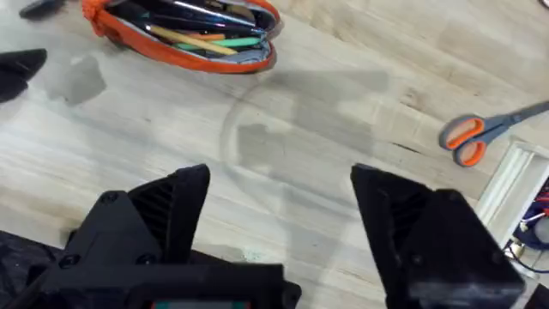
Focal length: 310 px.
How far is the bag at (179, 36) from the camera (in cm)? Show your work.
Real size: about 19.9 cm
Edges: (106, 36), (267, 36)
Size in pixels = 267 - 106 = 161 px
Distance from the camera = focal length * real size / size in pixels = 310 * 19.9 / 161 = 38.3 cm
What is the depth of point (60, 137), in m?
0.445
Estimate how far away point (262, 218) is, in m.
0.493
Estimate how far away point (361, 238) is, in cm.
51.2
